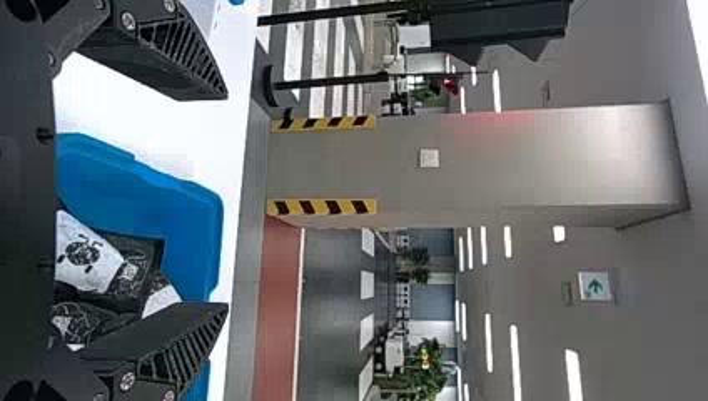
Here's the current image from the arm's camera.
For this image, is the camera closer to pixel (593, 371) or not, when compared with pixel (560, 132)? no
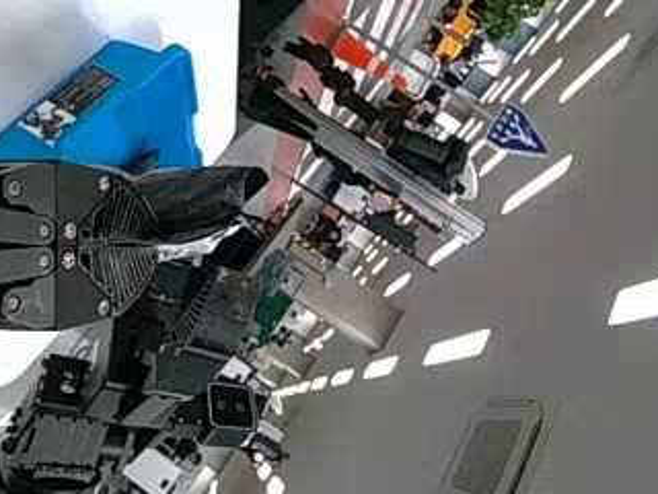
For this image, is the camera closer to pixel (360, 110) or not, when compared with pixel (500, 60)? yes
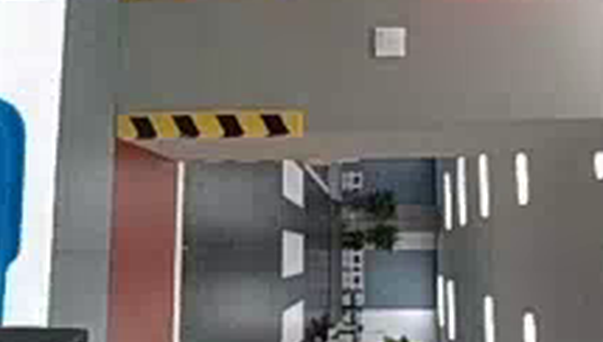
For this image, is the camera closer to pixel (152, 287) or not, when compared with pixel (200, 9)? no
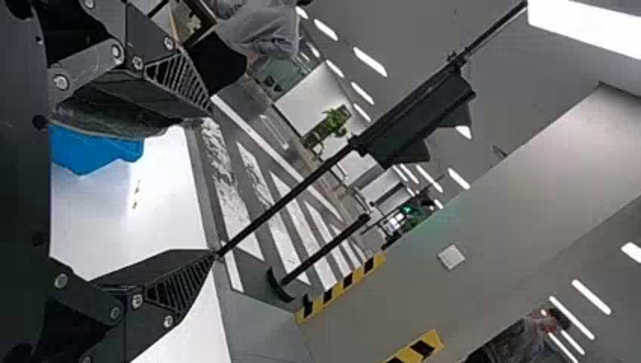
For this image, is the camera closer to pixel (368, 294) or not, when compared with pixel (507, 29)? yes
